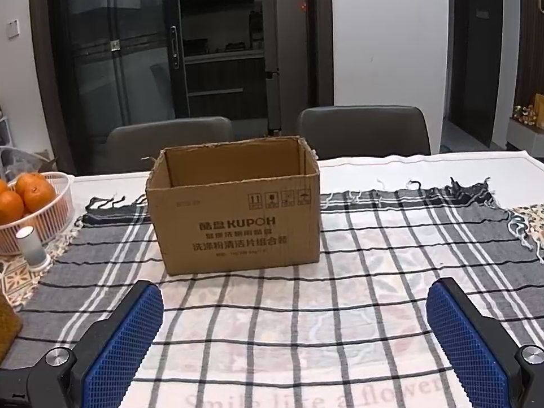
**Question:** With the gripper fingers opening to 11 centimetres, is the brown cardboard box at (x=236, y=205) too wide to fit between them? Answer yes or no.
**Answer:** Yes

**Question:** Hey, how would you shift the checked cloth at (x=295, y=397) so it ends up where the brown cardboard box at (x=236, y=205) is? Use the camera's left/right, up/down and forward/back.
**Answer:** Left: 7.6 centimetres; up: 19.4 centimetres; forward: 13.3 centimetres

